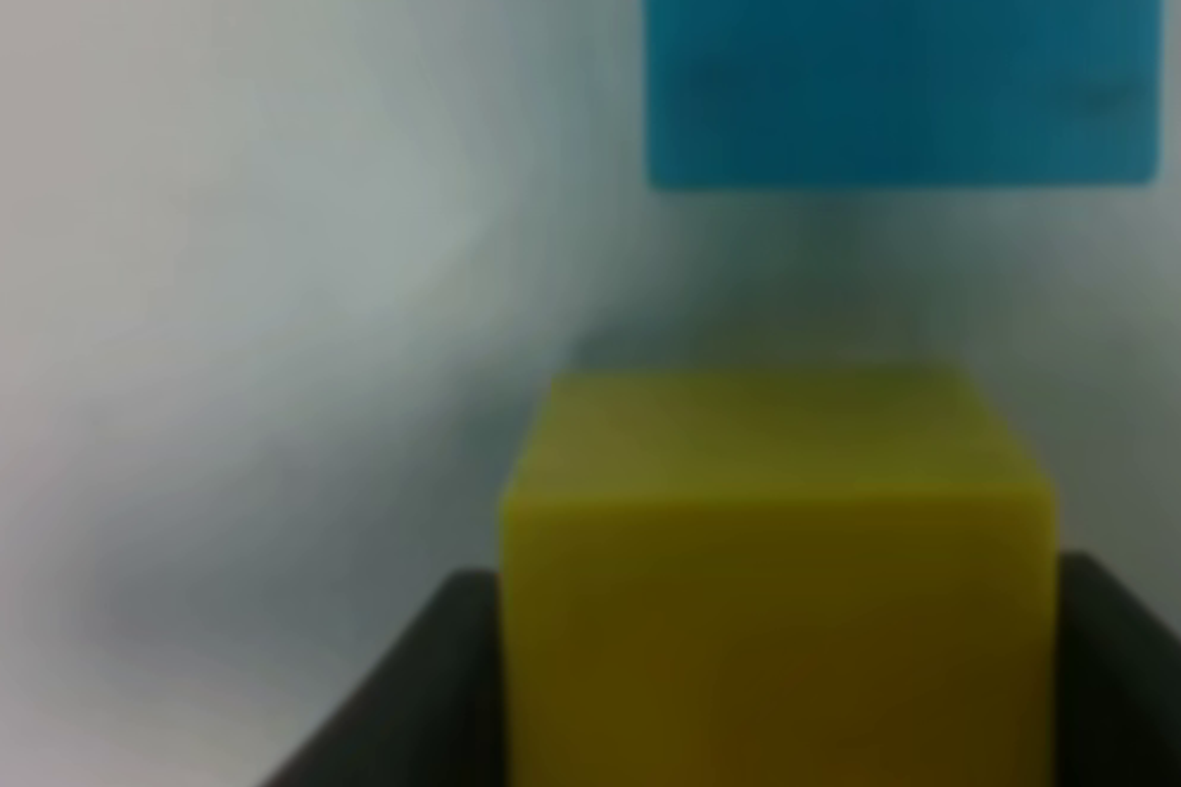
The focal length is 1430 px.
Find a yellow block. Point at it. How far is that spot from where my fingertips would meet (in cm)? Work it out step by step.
Where the fingertips would meet: pixel (753, 645), depth ≈ 12.0 cm
Yellow block: pixel (780, 583), depth ≈ 11.0 cm
Forward = object depth - fingertip depth = 11.0 - 12.0 = -1.0 cm
Right of the fingertips ≈ 0.2 cm
Down from the fingertips ≈ -0.7 cm
Straight-line distance = √(forward² + right² + down²) = √((-1.0)² + 0.2² + (-0.7)²) = 1.2 cm
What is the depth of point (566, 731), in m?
0.111
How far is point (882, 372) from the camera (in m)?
0.149
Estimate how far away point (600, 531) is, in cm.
10.9
